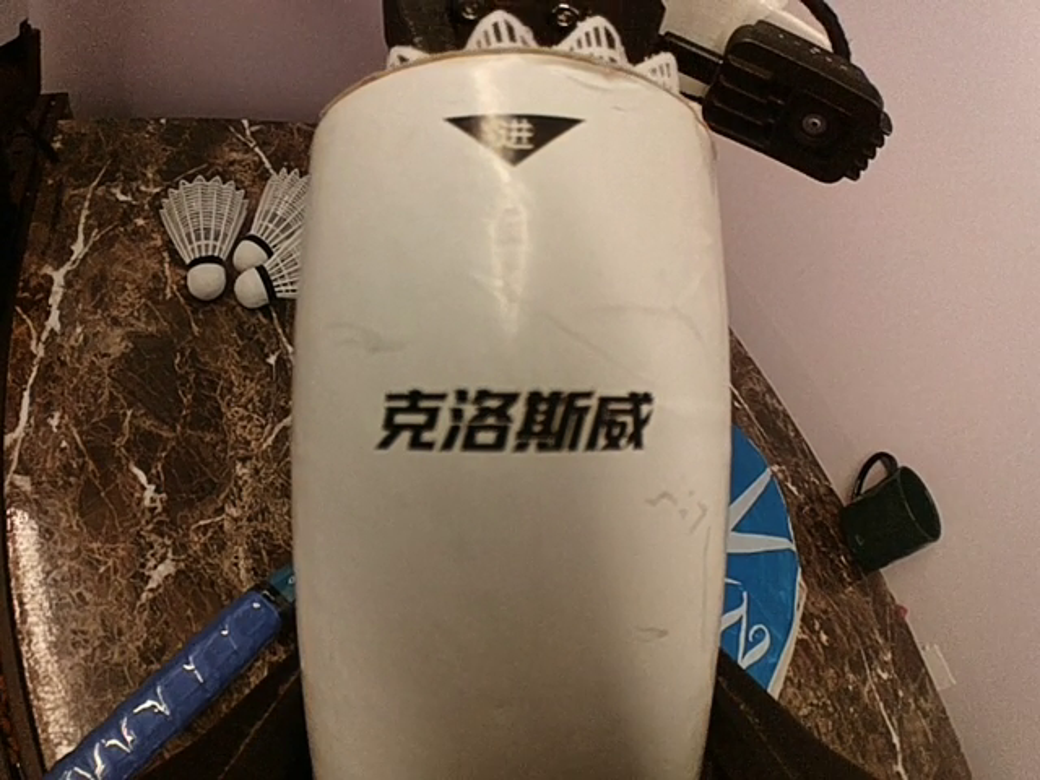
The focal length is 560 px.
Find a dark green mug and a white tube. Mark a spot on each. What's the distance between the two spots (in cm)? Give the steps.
Dark green mug: pixel (889, 520), depth ≈ 45.0 cm
White tube: pixel (511, 585), depth ≈ 5.2 cm
Gap across the image ≈ 39.5 cm
Depth gap = 45.0 - 5.2 = 39.8 cm
Distance = sqrt(gap across the image^2 + depth gap^2) = sqrt(39.5^2 + 39.8^2) = 56.1 cm
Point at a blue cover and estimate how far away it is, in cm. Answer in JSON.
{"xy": [764, 572], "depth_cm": 38.5}
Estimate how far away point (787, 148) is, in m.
0.139
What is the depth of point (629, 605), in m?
0.055
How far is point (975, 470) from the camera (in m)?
0.439
